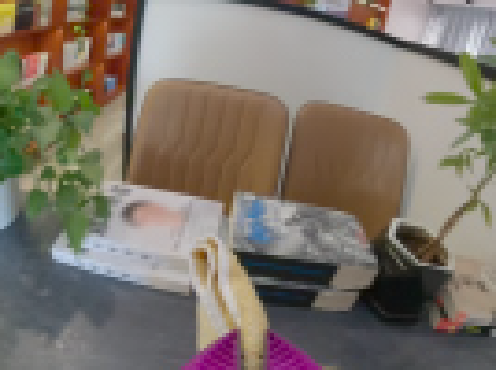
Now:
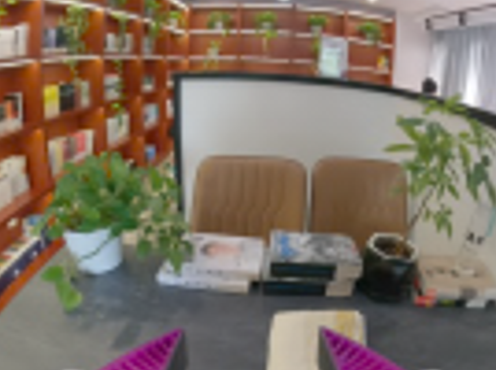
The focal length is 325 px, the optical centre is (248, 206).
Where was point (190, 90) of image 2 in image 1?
[157, 6]
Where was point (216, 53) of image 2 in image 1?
out of view
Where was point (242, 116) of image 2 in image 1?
[214, 42]
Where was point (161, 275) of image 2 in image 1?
[56, 249]
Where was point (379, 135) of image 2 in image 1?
[378, 88]
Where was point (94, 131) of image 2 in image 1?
[49, 54]
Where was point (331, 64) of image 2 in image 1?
[331, 0]
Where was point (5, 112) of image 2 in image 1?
out of view
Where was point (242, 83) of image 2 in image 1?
[221, 3]
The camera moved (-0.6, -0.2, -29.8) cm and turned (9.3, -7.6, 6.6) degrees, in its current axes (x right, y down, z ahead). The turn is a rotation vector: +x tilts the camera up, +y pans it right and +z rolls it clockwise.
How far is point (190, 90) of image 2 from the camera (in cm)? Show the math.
In image 1: (157, 6)
Lens distortion: too large to triangulate
Estimated depth ≈ 161.4 cm
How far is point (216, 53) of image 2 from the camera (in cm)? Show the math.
In image 1: out of view, so can't triangulate
Estimated depth ≈ 453.4 cm
